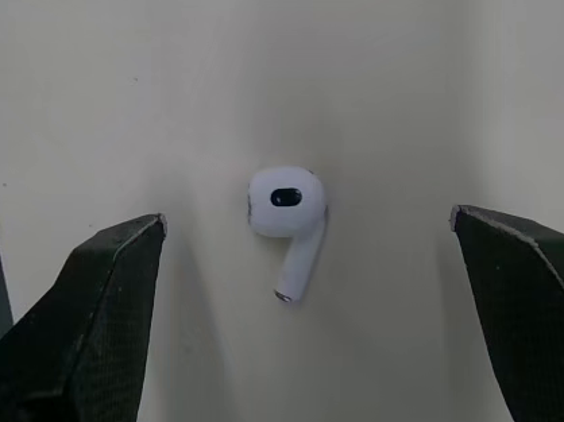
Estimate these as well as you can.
> Please estimate how far the spot at pixel column 184, row 0 lies from the loose white earbud near column 285, row 205. Report lengths in mm.
51 mm
> Could you estimate how far the loose white earbud near column 285, row 205 is from the camera (mm)?
119 mm
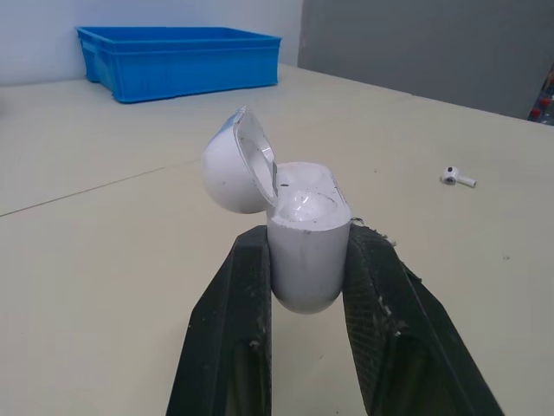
> Please estimate how far the open earbud case near column 303, row 234 lies from the spot at pixel column 125, row 73. Report lengths in mm.
490 mm
> Could you estimate how far the open earbud case near column 303, row 234 is from the camera (mm)?
75 mm
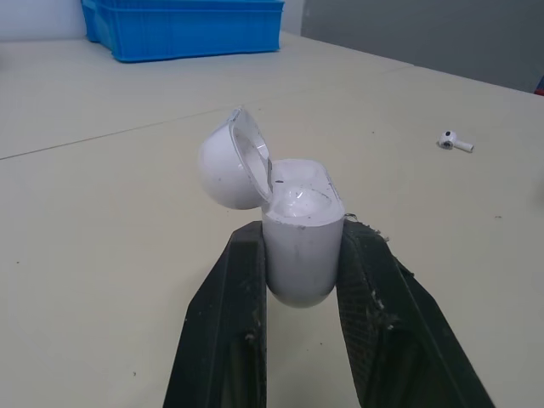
> Please estimate how far the earbud case near column 299, row 212 lies from the spot at pixel column 239, row 243. Report lengths in mm.
15 mm
> Could you estimate how far the spot at pixel column 128, row 342 is from the camera (mm)?
128 mm
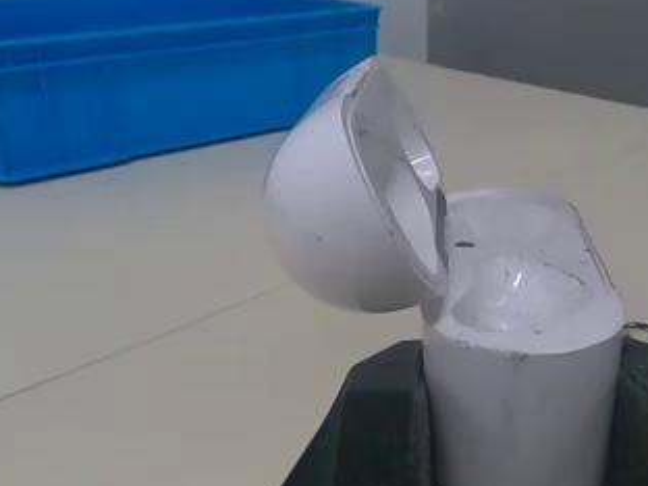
> Please estimate how far the spot at pixel column 457, row 379 lies from the spot at pixel column 536, row 381. Report lengths in mm.
8 mm
> Could you estimate how far the spot at pixel column 603, row 424 is from the camera (mm)?
78 mm
